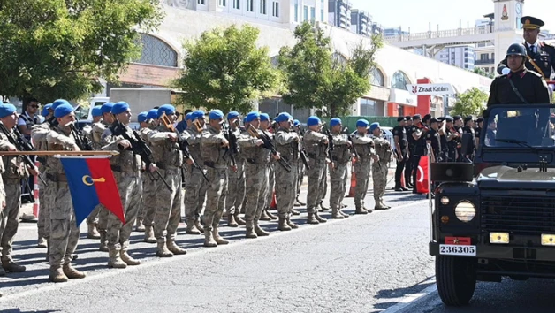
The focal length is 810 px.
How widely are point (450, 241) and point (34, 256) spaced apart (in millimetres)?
6032

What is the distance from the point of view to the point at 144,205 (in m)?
11.2

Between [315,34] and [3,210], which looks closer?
[3,210]

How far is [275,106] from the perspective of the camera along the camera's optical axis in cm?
4549

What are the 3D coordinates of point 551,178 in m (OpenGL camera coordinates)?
(2.41, -0.19, -7.13)

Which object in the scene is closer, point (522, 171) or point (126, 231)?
point (522, 171)

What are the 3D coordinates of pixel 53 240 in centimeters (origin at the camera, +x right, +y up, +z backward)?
(-248, -93, -899)

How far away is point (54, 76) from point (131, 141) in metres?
10.3

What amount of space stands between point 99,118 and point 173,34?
27.6 metres

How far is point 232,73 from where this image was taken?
3107 centimetres

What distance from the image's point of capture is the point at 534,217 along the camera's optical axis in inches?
269

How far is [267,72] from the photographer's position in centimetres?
3163

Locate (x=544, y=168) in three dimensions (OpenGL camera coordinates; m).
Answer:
(2.55, -0.11, -7.70)

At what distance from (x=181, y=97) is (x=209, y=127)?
2031cm

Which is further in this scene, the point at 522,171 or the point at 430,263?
the point at 430,263

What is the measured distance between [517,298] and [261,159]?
6101 mm

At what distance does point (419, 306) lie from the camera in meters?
7.70

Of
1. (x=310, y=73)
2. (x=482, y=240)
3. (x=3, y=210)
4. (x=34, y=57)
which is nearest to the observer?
(x=482, y=240)

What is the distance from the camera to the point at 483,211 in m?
6.99

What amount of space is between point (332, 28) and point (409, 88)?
13.2 meters

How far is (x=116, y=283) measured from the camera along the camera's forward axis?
8902 mm

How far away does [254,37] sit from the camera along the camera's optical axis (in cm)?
3174

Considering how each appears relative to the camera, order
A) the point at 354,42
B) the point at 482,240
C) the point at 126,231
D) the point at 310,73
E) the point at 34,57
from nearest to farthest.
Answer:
the point at 482,240
the point at 126,231
the point at 34,57
the point at 310,73
the point at 354,42
